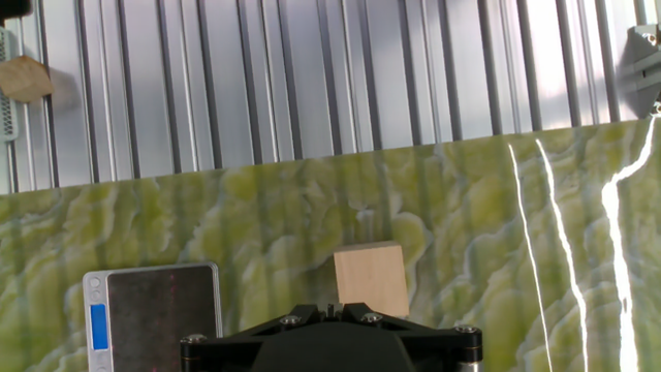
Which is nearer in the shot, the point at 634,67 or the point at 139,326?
the point at 139,326

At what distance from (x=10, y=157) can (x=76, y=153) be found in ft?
0.21

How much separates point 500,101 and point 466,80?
0.132 feet

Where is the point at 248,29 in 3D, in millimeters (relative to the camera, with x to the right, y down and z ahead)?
(-86, -163, 467)

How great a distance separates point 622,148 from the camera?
466 mm

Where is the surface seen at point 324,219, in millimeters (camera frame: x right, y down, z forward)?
(-10, 27, 460)

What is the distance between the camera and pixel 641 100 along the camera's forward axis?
469mm

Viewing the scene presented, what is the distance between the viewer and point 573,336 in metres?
0.46

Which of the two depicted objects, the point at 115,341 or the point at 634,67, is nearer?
the point at 115,341

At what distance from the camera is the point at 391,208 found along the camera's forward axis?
1.513 feet

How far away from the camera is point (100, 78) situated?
463 millimetres

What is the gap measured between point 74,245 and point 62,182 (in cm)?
6.3

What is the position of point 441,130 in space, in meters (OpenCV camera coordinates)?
(0.107, -0.062, 0.465)

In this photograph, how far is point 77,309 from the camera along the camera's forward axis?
0.45 meters

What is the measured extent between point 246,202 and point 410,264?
17.3cm

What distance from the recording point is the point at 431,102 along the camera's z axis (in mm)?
466

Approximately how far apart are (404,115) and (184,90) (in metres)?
0.22

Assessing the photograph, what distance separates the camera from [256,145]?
46.2 centimetres

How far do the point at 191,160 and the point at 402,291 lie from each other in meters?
0.24

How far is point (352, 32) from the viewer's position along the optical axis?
0.47m
